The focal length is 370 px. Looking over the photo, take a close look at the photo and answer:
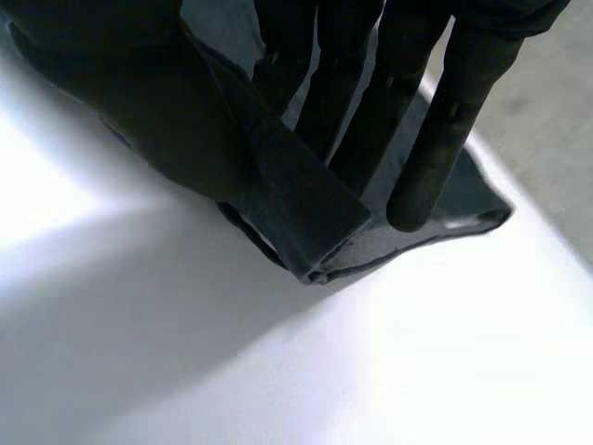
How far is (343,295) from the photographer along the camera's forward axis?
8.53 inches

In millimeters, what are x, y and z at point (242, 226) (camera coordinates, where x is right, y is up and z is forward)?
(-28, -2, 188)

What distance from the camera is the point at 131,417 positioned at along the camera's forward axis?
0.125 metres

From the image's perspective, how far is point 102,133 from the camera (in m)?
0.177

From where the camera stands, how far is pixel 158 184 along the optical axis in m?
0.180

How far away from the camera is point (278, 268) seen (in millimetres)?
197

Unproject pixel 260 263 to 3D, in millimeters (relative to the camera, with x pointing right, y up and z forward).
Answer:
(-19, -21, 191)

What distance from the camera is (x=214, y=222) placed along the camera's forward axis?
0.186 meters

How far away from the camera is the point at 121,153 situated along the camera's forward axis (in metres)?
0.177

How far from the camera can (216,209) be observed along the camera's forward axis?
0.190 meters

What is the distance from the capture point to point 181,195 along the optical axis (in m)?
0.184
